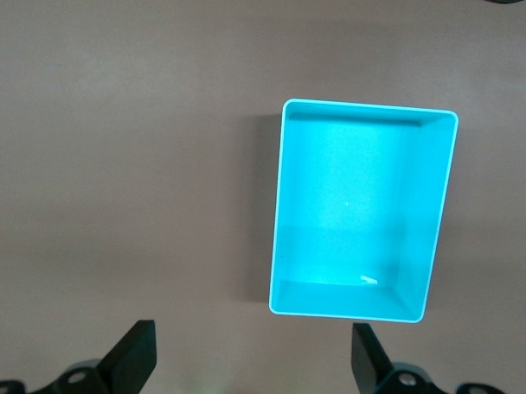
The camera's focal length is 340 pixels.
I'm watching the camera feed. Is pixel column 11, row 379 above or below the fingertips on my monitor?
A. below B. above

A.

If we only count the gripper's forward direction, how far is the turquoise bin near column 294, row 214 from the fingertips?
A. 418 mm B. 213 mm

A.

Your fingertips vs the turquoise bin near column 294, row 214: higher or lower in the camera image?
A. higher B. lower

B.

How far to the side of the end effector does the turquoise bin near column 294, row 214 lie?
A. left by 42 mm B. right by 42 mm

B.

